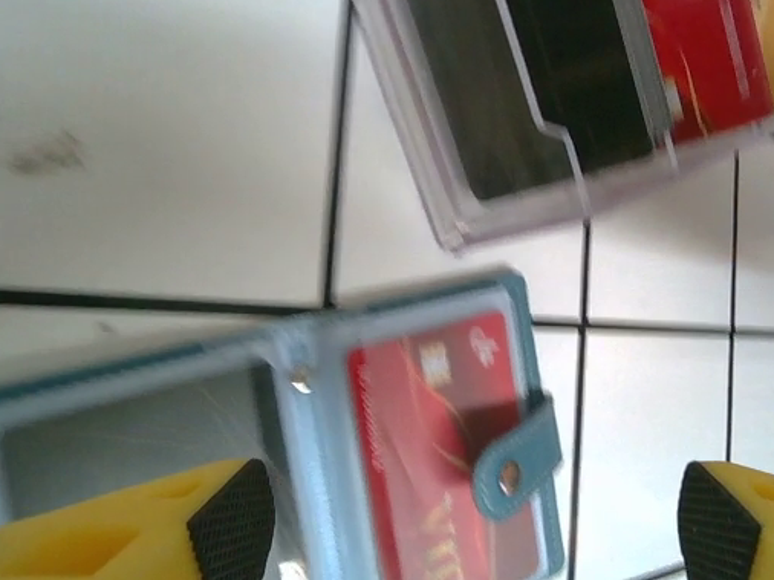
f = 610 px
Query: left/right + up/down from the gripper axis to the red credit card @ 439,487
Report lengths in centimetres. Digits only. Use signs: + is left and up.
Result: (+0.9, -5.9)
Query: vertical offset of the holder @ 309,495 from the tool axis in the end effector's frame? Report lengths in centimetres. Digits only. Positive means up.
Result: -4.5
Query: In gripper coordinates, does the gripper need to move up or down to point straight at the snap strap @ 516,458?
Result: down
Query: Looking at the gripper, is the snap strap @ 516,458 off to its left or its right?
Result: right
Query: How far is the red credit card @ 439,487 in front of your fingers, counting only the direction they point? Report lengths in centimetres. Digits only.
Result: 5.6
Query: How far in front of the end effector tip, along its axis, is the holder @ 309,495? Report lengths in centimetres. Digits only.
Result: 4.1
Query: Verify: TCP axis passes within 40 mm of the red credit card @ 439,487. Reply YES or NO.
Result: NO
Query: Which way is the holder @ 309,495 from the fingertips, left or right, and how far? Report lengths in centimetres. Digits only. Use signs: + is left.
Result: +4.1
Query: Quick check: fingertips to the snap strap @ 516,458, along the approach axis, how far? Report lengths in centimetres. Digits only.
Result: 6.3
